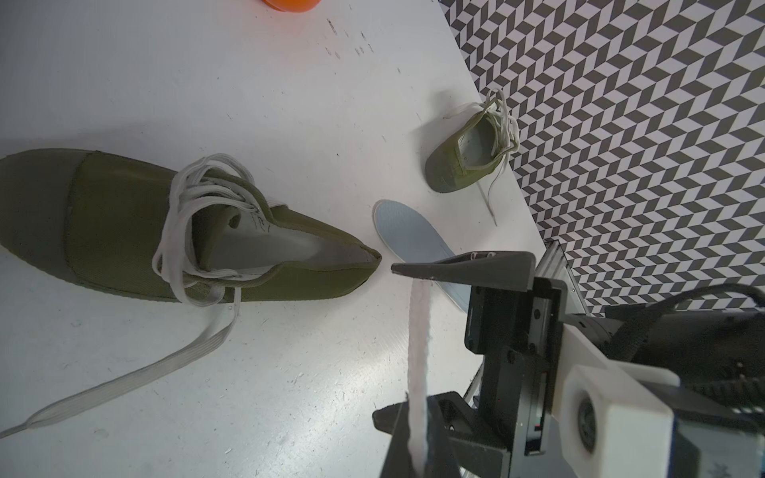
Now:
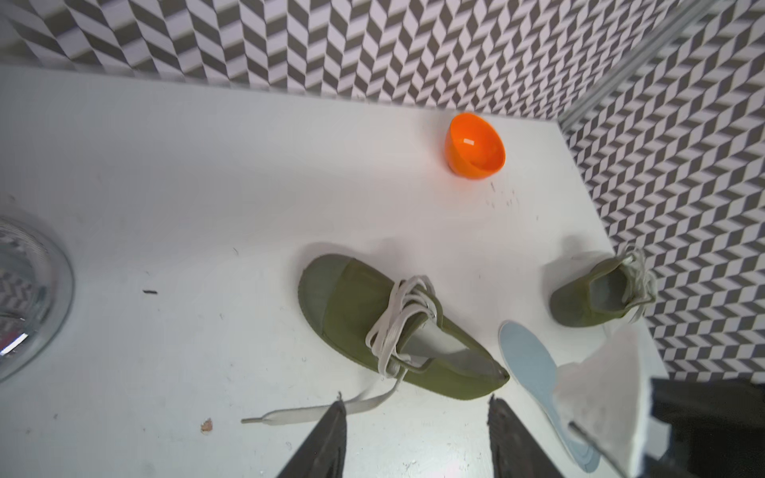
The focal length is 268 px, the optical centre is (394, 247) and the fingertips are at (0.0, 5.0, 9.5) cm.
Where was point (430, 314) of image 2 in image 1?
[247, 207]
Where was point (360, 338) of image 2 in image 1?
[148, 268]
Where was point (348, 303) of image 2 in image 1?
[106, 224]
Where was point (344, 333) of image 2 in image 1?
[120, 269]
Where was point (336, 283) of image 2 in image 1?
[67, 200]
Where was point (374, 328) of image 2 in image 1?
[159, 248]
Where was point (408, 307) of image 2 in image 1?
[194, 202]
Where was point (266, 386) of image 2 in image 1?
[16, 380]
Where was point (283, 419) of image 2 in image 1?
[71, 409]
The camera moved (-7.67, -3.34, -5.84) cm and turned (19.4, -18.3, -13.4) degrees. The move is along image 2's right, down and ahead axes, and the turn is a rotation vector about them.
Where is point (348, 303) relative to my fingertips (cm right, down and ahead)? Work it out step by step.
Match in image 1: (106, 224)
Lens distortion: small
Without the rotation = (106, 224) rotated by (-19.4, 18.3, 13.4) degrees = (248, 267)
Parallax in x = 248 - 348 = -100 px
Pixels from centre = 248 - 394 = -146 px
Depth = (focal length * move right - pixels from centre * move ahead) / parallax = (268 * (-7.67) - (-146) * (-5.84)) / (-100) = (-2055.56 - 852.64) / (-100) = -2908.2 / (-100) = 29.1 cm
Right of the camera ~ -5.1 cm
Down from the camera ~ 5.7 cm
From the fingertips = (right, down, depth) - fingertips = (-5.1, 5.7, 29.1) - (0.0, 5.0, 9.5) = (-5.1, 0.7, 19.6) cm
Between the fingers? no
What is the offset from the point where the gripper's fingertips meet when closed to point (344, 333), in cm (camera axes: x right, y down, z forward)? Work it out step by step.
Match in image 1: (120, 269)
Lens distortion: small
Without the rotation = (120, 269) rotated by (-19.4, 18.3, 13.4) degrees = (240, 304)
Parallax in x = 240 - 344 = -104 px
Pixels from centre = 240 - 394 = -154 px
Depth = (focal length * move right - pixels from centre * move ahead) / parallax = (268 * (-7.67) - (-154) * (-5.84)) / (-104) = (-2055.56 - 899.36) / (-104) = -2954.92 / (-104) = 28.4 cm
Right of the camera ~ -5.4 cm
Down from the camera ~ 8.6 cm
From the fingertips = (right, down, depth) - fingertips = (-5.4, 8.6, 28.4) - (0.0, 5.0, 9.5) = (-5.4, 3.6, 18.9) cm
Between the fingers? no
